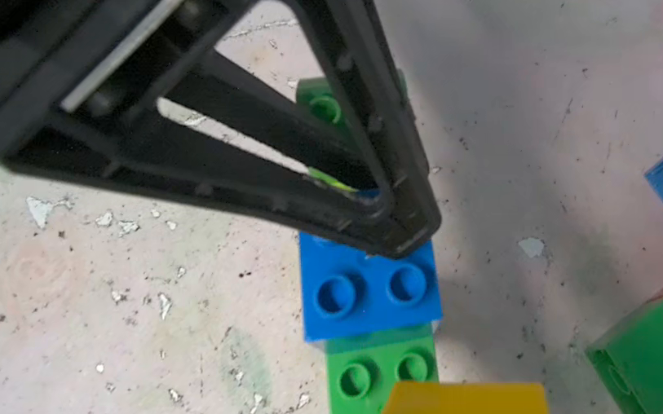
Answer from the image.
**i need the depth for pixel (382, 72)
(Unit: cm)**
It's 9.9 cm away.

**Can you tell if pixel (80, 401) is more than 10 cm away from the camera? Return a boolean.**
true

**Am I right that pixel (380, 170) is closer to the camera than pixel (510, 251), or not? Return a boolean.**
true

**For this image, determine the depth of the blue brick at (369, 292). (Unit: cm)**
13.0 cm, roughly.

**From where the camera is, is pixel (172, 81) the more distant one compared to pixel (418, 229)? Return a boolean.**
false

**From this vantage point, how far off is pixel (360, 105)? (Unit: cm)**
About 10.4 cm.

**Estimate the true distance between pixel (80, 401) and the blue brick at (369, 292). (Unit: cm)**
Best guess: 19.3 cm.

